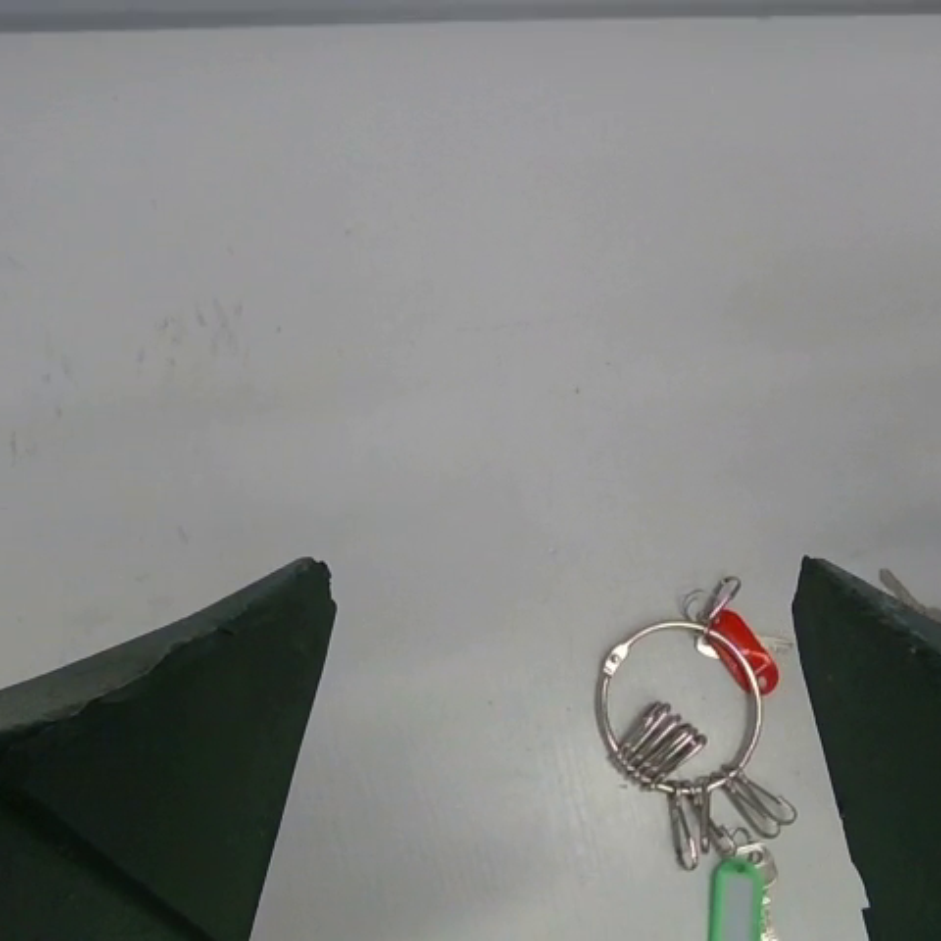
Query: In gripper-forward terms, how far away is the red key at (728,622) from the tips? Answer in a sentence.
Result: Along where the gripper points, the separation between its tips and the red key at (728,622) is 11.9 cm.
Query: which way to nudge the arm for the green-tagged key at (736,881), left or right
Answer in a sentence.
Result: In the photo, the green-tagged key at (736,881) is found to the right of the gripper.
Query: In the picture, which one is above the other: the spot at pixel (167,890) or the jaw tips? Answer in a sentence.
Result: In the picture, the jaw tips are above the spot at pixel (167,890).
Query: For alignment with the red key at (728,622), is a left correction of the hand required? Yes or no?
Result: no
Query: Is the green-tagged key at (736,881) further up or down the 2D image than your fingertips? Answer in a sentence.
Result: The green-tagged key at (736,881) is further down in the 2D image.
